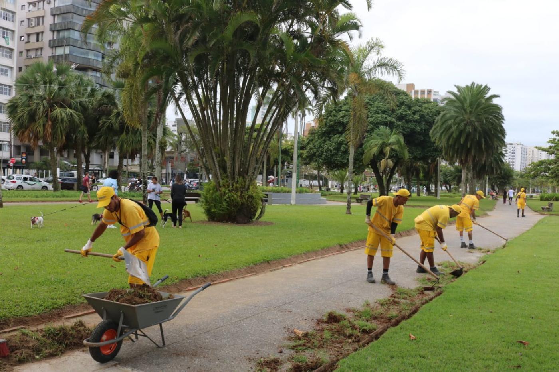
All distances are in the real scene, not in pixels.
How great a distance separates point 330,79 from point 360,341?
1256cm

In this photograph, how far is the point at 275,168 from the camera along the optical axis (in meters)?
72.2

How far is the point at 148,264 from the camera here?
566cm

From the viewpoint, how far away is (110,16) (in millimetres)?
15078

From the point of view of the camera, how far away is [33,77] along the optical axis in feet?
103

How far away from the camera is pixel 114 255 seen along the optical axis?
5.07m

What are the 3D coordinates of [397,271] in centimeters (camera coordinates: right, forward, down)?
(253, 1000, 184)

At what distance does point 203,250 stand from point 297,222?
26.0 ft

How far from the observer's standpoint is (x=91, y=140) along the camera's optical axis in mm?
35625

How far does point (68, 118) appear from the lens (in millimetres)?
30594

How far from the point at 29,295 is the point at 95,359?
2.39m

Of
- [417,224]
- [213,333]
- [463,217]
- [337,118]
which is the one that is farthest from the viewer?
[337,118]

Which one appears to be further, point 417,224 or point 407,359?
point 417,224

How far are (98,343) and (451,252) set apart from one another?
423 inches

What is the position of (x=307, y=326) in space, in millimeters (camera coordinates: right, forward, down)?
(355, 5961, 1805)

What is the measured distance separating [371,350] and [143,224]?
9.62ft

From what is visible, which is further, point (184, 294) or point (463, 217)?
point (463, 217)

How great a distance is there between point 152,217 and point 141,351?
1548mm

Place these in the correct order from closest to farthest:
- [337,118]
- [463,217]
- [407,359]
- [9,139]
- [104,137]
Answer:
[407,359]
[463,217]
[104,137]
[337,118]
[9,139]

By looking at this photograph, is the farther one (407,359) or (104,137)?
(104,137)

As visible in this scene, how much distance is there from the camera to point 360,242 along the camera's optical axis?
13977 mm

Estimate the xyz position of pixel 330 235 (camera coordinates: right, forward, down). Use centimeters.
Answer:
(156, 1434, 154)

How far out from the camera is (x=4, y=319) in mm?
5379
